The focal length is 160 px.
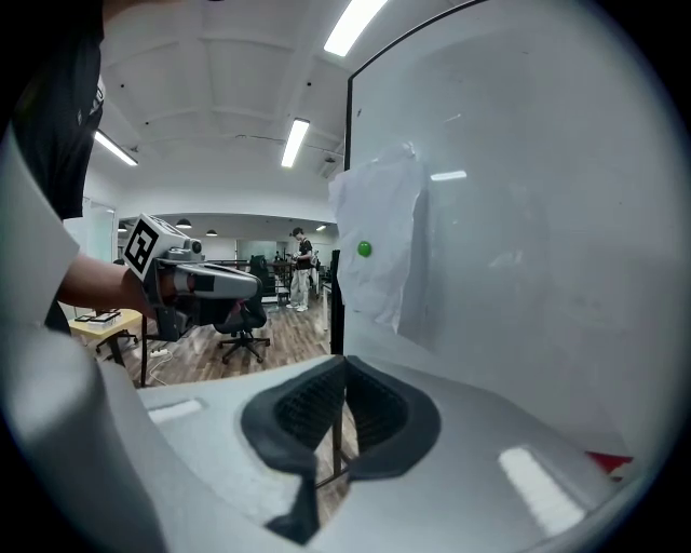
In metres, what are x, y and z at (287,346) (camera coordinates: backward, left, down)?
(-2.044, 0.798, 0.966)

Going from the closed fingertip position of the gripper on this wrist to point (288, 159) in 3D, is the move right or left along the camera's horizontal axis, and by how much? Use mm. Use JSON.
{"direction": "left", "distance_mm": 1035}

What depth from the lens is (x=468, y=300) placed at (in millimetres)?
177

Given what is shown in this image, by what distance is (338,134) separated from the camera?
2.660 metres

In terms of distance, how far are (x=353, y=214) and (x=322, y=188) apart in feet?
14.080

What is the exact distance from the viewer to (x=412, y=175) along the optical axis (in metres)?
0.211

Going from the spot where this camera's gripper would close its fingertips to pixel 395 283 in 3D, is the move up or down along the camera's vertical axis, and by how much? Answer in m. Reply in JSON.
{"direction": "up", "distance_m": 0.040}

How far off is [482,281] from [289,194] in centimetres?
431.6

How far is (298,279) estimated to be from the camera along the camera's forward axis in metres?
3.565

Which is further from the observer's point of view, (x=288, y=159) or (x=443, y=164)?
(x=288, y=159)

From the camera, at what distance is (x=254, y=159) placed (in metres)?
3.020

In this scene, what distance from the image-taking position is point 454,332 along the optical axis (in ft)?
0.625

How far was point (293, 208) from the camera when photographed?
12.443ft

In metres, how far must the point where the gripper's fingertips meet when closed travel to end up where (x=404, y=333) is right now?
0.185

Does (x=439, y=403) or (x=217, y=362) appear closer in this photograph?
(x=439, y=403)

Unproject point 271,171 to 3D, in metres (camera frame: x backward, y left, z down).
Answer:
(-3.289, 1.781, -2.484)

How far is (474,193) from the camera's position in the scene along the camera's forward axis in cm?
16.2

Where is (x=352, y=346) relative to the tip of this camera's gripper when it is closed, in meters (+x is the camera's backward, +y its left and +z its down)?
(-0.259, -0.022, 0.114)

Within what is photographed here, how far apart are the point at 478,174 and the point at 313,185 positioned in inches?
174.06

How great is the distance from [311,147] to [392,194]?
11.957 ft

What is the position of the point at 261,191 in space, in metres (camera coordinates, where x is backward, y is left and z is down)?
(-3.352, 1.999, -1.981)

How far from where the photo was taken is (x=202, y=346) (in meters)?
1.673

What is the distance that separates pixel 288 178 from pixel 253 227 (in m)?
1.746

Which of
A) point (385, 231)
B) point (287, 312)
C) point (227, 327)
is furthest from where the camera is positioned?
point (287, 312)

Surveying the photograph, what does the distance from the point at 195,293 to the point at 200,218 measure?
5.538m

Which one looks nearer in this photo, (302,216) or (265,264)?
(265,264)

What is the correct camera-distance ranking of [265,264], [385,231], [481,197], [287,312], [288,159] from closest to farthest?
1. [481,197]
2. [385,231]
3. [265,264]
4. [288,159]
5. [287,312]
